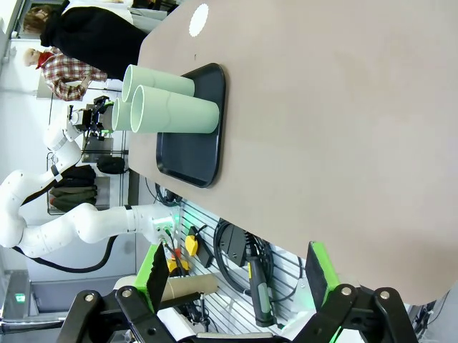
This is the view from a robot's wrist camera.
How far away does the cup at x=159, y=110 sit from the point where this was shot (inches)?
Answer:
16.6 in.
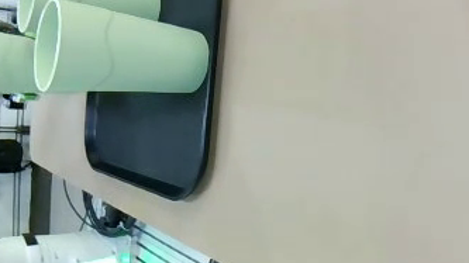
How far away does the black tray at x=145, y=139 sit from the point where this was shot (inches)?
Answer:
24.4 in.
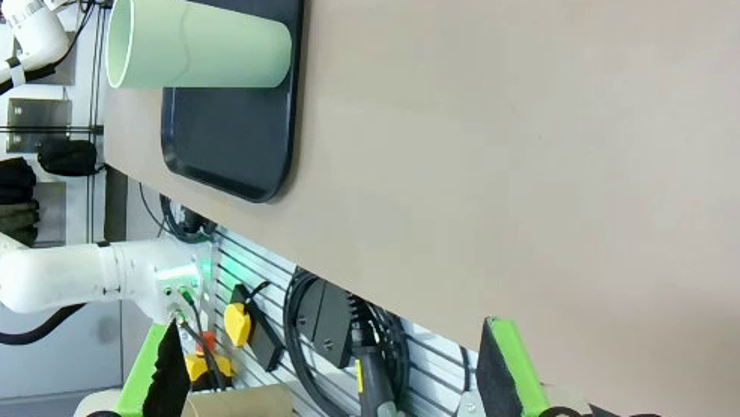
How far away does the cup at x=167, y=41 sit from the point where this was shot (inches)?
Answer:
16.6 in.
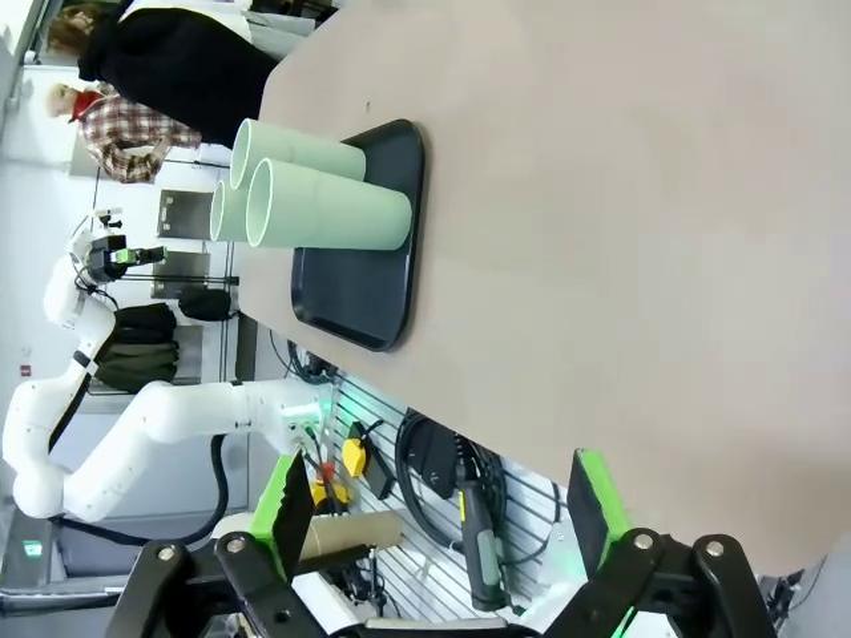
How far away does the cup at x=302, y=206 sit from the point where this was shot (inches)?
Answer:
16.6 in.
